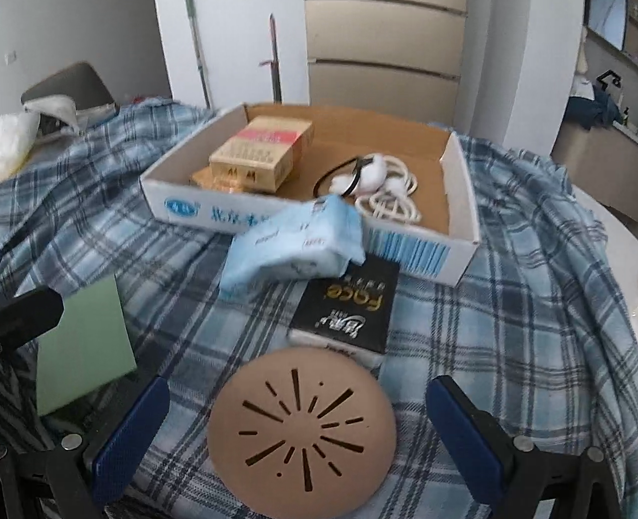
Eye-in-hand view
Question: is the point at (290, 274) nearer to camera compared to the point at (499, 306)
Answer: Yes.

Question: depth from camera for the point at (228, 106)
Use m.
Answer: 1.562 m.

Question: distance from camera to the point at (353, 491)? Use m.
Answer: 0.097 m.

